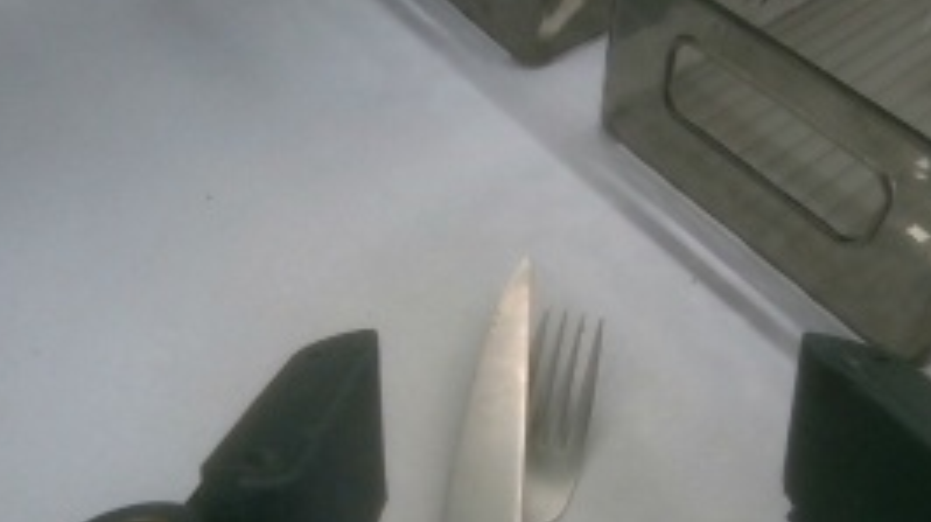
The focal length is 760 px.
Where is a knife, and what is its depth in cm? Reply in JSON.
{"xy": [484, 492], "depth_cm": 20.2}
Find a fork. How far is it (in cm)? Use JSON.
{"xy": [561, 355], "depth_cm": 24.4}
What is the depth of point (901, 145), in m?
0.19
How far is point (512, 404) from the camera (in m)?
0.21
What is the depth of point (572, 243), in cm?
27.0
